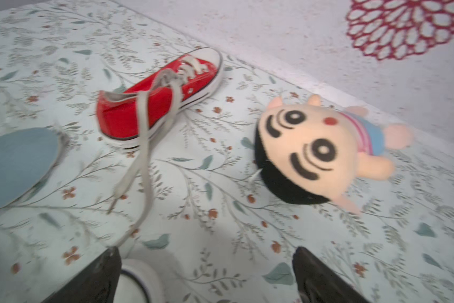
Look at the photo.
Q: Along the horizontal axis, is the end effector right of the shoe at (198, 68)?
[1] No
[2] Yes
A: 2
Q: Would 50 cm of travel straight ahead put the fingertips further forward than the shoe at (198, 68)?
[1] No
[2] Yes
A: 2
